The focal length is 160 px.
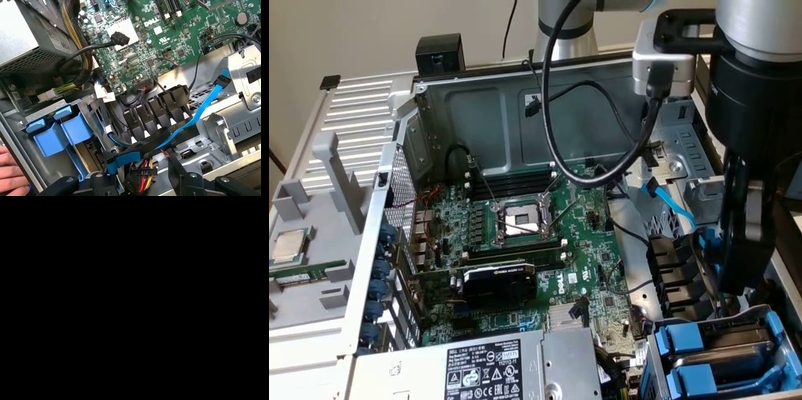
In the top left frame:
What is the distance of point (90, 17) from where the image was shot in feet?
0.912

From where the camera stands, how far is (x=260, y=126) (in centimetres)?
23.2

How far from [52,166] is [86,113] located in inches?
3.19

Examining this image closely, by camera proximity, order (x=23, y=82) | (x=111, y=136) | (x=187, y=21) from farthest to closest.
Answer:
(x=187, y=21) > (x=111, y=136) > (x=23, y=82)

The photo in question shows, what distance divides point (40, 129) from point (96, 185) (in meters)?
0.109

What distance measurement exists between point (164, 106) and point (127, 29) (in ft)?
0.479

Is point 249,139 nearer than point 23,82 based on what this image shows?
No

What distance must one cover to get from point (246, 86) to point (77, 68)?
0.860 ft

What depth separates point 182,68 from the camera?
1.026 ft

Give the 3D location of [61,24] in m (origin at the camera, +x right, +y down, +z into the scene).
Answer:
(-0.107, -0.116, 0.245)

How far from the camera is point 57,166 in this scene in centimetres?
20.0

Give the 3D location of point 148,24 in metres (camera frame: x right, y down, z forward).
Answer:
(0.031, -0.135, 0.284)

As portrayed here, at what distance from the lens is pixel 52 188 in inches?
3.31

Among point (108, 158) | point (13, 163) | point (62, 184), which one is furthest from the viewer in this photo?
point (13, 163)

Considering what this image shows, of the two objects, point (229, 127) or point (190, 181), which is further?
point (229, 127)

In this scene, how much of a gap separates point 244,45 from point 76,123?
305mm

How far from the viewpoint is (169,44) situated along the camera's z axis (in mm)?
290

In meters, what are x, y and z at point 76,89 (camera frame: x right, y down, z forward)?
(-0.082, -0.016, 0.245)

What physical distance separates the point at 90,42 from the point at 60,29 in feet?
0.197

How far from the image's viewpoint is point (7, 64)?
146 mm

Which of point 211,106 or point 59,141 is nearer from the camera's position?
point 59,141

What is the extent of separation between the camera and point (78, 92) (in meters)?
0.264

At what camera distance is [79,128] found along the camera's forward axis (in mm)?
165
